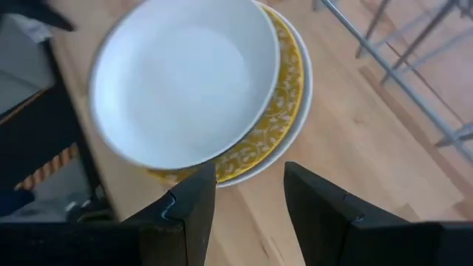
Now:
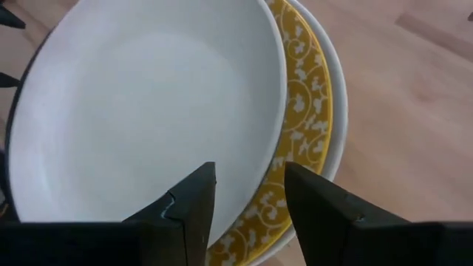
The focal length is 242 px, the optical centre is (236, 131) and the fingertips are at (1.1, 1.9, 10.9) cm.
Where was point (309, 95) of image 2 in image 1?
[286, 99]
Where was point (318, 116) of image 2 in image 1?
[288, 112]
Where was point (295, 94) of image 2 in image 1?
[280, 95]
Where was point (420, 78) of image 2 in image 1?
[358, 108]
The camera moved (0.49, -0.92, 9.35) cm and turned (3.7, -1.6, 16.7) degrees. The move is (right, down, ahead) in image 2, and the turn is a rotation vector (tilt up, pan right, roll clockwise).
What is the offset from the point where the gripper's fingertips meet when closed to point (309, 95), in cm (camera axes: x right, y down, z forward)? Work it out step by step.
Match in image 1: (286, 99)
Lens distortion: small
Corrected for the turn = (286, 99) rotated by (-3.7, 1.6, -16.7) degrees = (284, 101)
Parallax in x = 284 − 309 = -25 px
Pixels from centre = 284 − 236 = 48 px
Depth = (focal length × move right − pixels from centre × move ahead) / parallax = (242 × 0.49 − 48 × 9.35) / (-25) = (118.58 − 448.8) / (-25) = -330.22 / (-25) = 13.2 cm
Right of the camera = (x − centre x) × depth / focal length = (309 − 236) × 13.2 / 242 = 4.0 cm
Down from the camera = (y − centre y) × depth / focal length = (95 − 131) × 13.2 / 242 = -2.0 cm
Offset = (right, down, depth) − fingertips = (4.0, -2.0, 13.2) − (1.1, 1.9, 10.9) = (2.9, -3.9, 2.3) cm
If I closed now, would that point be between the fingertips? no
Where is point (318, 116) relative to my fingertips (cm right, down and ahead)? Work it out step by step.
Match in image 1: (288, 112)
Lens distortion: small
Corrected for the turn = (288, 112) rotated by (-3.7, 1.6, -16.7) degrees = (289, 112)
Parallax in x = 289 − 318 = -29 px
Pixels from centre = 289 − 236 = 53 px
Depth = (focal length × move right − pixels from centre × move ahead) / parallax = (242 × 0.49 − 53 × 9.35) / (-29) = (118.58 − 495.55) / (-29) = -376.97 / (-29) = 13.0 cm
Right of the camera = (x − centre x) × depth / focal length = (318 − 236) × 13.0 / 242 = 4.4 cm
Down from the camera = (y − centre y) × depth / focal length = (116 − 131) × 13.0 / 242 = -0.8 cm
Offset = (right, down, depth) − fingertips = (4.4, -0.8, 13.0) − (1.1, 1.9, 10.9) = (3.3, -2.7, 2.1) cm
If I closed now, would that point be between the fingertips? no
